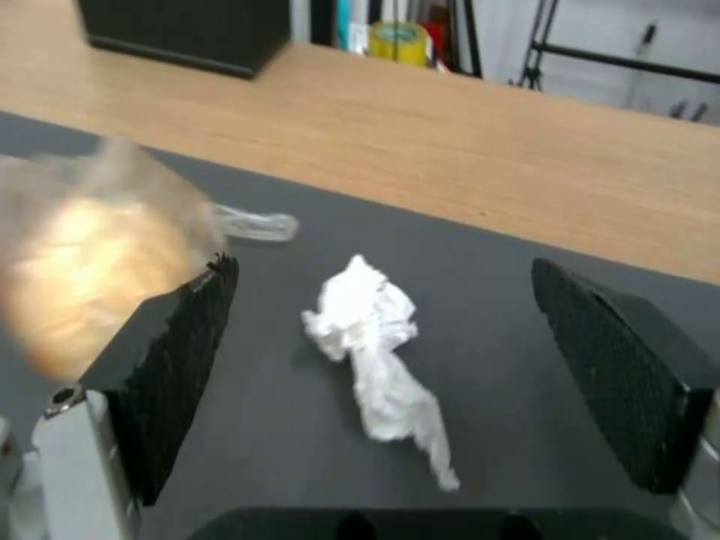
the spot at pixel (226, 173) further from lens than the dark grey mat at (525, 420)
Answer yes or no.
Yes
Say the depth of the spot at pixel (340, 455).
6.4 inches
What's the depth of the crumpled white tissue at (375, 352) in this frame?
6.6 inches
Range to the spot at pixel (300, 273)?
8.9 inches
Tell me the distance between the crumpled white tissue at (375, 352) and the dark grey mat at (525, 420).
3.3 inches
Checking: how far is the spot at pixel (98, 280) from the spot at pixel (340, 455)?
4.7 inches
